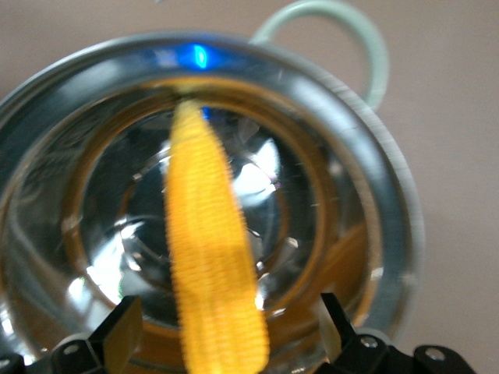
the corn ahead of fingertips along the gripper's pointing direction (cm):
3
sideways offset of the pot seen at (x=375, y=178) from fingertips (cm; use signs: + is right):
+8
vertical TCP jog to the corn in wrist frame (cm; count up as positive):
+3
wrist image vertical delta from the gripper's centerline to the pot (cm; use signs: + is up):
+6
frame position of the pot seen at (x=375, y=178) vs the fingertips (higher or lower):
higher
